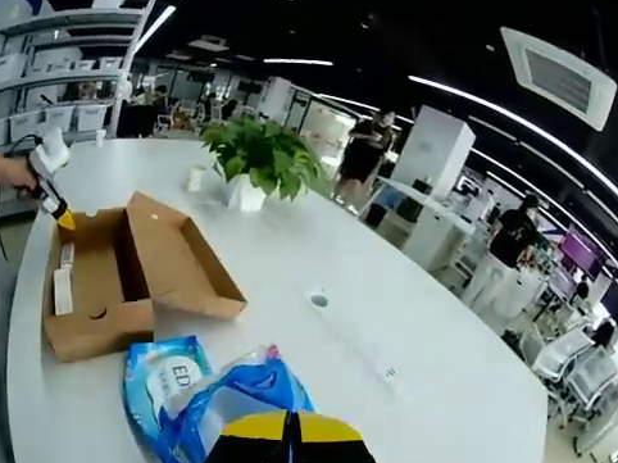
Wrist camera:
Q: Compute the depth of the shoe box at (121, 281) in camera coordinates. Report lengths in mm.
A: That's 395 mm.
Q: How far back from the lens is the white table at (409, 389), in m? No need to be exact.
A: It's 0.41 m away.
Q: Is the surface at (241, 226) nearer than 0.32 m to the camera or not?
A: Nope
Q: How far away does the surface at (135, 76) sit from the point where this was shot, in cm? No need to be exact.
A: Roughly 451 cm from the viewpoint.
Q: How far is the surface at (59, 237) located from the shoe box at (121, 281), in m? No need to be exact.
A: That's roughly 0.17 m.
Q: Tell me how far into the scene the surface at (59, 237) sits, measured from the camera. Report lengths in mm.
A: It's 356 mm away.
